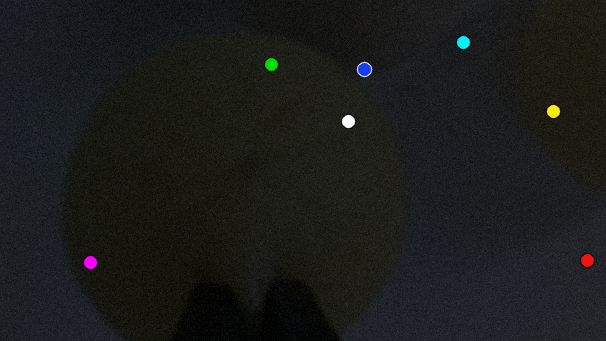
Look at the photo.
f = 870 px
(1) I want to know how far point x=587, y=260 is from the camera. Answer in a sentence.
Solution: The distance from the camera to point x=587, y=260 comes out to 21.0 centimeters.
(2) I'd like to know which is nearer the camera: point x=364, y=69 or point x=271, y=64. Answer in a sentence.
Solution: Of point x=364, y=69 and point x=271, y=64, the shallower in depth is point x=271, y=64.
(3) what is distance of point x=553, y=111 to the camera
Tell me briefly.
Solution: The depth of point x=553, y=111 is 17.4 centimeters.
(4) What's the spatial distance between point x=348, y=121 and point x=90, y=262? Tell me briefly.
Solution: The distance from point x=348, y=121 to point x=90, y=262 is 4.3 centimeters.
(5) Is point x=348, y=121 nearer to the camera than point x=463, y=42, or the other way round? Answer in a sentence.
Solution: Looking at point x=463, y=42 and point x=348, y=121, the camera sits closer to point x=348, y=121.
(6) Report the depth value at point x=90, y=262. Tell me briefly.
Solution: The distance between the lens and point x=90, y=262 is 12.5 centimeters.
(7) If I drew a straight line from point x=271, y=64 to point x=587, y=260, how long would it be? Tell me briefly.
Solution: Point x=271, y=64 and point x=587, y=260 sit about 11.4 centimeters from each other.
